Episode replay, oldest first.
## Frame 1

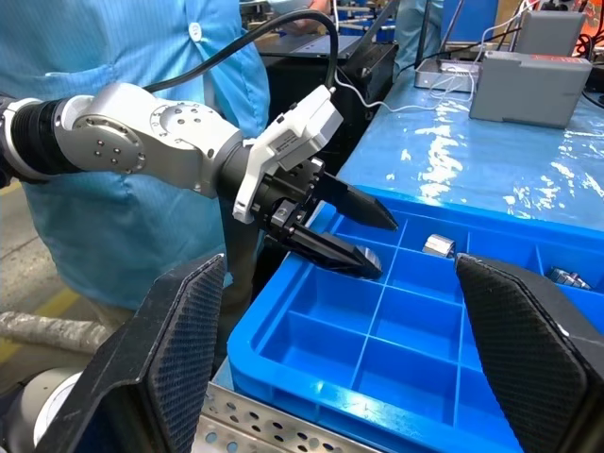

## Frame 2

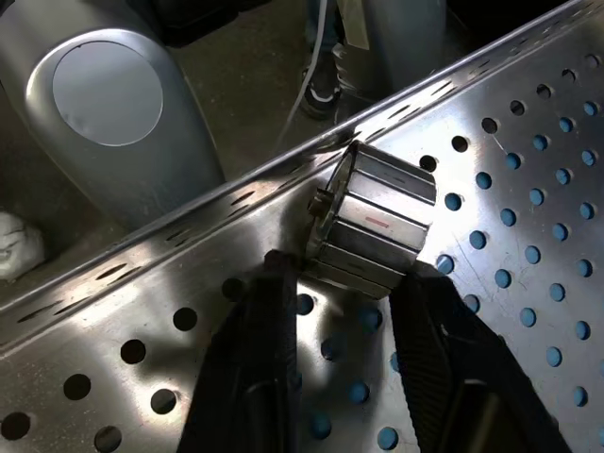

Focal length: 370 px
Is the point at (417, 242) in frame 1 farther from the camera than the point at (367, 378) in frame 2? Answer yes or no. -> Yes.
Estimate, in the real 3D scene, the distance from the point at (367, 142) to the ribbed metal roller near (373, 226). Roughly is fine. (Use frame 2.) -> 5 cm.
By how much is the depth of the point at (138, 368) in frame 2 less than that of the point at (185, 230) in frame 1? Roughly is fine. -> 37 cm.
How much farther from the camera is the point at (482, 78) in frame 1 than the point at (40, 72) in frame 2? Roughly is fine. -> 52 cm.
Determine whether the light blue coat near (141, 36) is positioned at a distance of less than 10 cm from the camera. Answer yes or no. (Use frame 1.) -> No.
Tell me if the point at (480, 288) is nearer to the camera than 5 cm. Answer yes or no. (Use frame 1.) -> No.
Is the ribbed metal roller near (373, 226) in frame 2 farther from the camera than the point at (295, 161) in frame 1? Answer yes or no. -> No.
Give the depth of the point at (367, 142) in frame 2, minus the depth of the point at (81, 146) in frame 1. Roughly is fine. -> -15 cm.
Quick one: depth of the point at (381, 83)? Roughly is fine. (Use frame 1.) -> 83 cm.
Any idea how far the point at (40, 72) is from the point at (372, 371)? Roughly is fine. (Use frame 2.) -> 19 cm.
